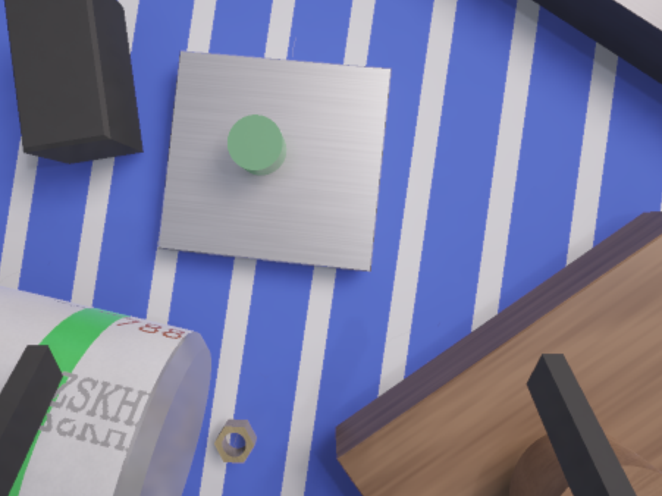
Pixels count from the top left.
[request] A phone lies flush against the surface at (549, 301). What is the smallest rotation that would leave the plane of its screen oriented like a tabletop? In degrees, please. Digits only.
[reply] 89
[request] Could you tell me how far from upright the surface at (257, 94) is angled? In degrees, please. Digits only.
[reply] 90
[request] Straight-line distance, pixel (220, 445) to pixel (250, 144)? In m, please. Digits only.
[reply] 0.109
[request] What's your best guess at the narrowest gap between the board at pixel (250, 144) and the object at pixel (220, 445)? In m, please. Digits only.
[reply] 0.061
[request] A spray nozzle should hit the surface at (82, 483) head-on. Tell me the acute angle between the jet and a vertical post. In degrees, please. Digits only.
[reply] 16
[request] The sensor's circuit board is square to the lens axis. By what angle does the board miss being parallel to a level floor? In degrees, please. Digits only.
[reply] 3
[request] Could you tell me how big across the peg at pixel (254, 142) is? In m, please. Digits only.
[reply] 0.018
